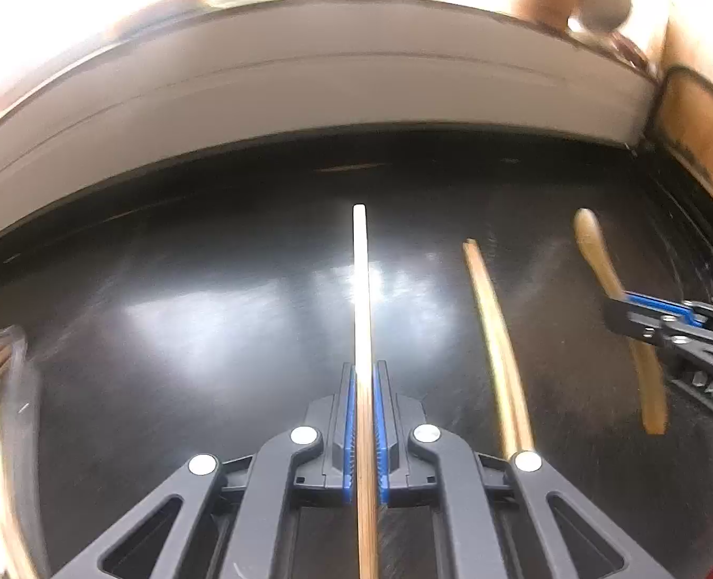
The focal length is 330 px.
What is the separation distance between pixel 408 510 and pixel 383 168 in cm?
29.4

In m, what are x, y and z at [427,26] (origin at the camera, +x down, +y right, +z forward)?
(-0.241, 0.064, 0.220)

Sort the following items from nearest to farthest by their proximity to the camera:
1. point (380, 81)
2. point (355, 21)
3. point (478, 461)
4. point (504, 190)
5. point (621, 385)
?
point (478, 461)
point (621, 385)
point (355, 21)
point (380, 81)
point (504, 190)

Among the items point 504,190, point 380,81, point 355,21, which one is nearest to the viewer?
point 355,21

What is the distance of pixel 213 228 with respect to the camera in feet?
0.848

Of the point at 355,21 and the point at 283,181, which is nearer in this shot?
the point at 355,21

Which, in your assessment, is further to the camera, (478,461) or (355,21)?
(355,21)

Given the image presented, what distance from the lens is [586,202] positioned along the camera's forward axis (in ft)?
0.993

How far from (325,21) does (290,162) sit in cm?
14.3

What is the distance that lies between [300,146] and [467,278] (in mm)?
196

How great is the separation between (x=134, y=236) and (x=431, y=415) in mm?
296

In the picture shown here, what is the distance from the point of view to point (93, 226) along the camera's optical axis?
270 millimetres

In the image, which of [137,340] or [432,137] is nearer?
[137,340]

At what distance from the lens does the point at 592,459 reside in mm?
142

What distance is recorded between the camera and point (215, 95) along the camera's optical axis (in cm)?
23.4

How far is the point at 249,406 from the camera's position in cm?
16.9

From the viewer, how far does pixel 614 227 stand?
27.9 cm

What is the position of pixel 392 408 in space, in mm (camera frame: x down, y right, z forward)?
(36, 11, 94)

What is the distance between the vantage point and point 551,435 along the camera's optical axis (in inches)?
6.12

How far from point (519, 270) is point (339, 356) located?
15.6 cm

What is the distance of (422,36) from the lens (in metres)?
0.228

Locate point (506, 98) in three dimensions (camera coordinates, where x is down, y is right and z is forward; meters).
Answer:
(-0.214, 0.168, 0.290)

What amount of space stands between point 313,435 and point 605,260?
0.183 m
